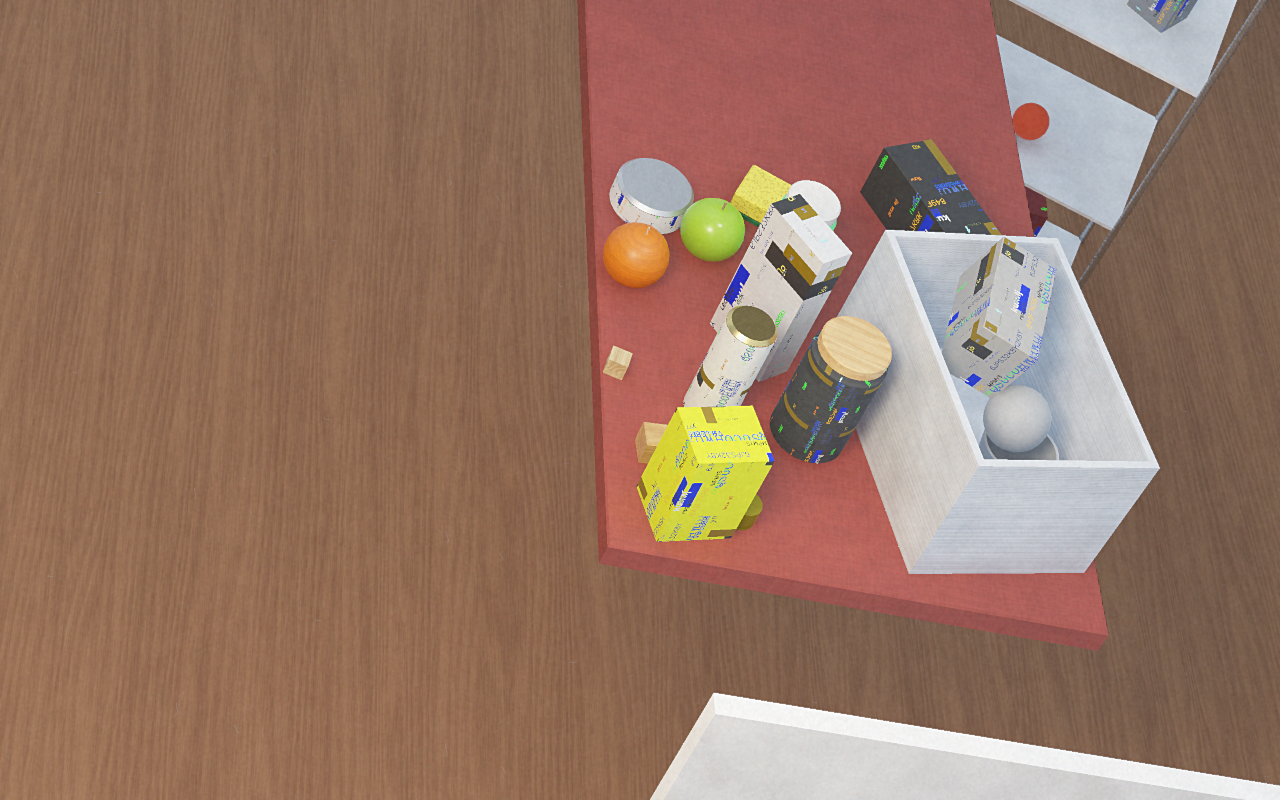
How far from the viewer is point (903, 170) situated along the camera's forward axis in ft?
9.91

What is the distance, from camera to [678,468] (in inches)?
102.74

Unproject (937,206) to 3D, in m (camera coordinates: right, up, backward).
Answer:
(0.319, 0.207, -3.001)

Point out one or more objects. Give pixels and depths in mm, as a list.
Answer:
- can (733,359): 2699 mm
- box (786,276): 2762 mm

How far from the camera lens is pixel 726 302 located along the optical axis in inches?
111.95

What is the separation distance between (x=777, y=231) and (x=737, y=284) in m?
0.09

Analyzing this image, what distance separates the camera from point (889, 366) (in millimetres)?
2781

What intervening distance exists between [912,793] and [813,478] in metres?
0.54

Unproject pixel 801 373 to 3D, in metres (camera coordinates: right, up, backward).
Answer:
(0.158, 0.026, -2.735)

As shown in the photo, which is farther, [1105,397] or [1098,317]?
[1098,317]

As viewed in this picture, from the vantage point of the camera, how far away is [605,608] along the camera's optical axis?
12.363ft

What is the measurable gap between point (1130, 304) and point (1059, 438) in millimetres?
1745

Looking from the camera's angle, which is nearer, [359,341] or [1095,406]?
[1095,406]

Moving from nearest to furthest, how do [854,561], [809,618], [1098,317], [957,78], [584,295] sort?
[854,561] < [957,78] < [809,618] < [584,295] < [1098,317]

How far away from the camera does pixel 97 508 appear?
360.1cm

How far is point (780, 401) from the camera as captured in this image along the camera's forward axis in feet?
9.12

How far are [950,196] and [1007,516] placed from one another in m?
0.46

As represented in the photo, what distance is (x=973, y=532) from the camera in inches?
106.52
